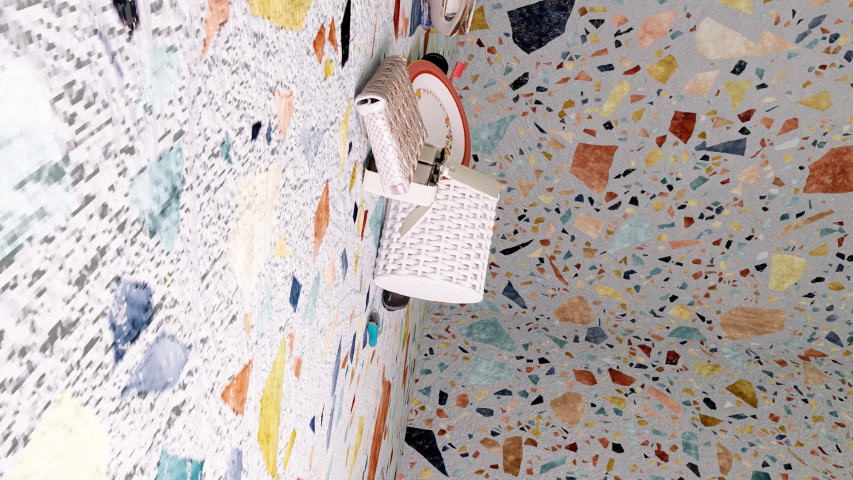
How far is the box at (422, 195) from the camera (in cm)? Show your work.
Edges: (366, 160), (498, 197)
Actual size: about 18.8 cm
Size in the image = sqrt((498 - 366)^2 + (197 - 160)^2) = 137 px
Focal length: about 610 px
Distance = focal length * actual size / size in the image = 610 * 18.8 / 137 = 83.7 cm
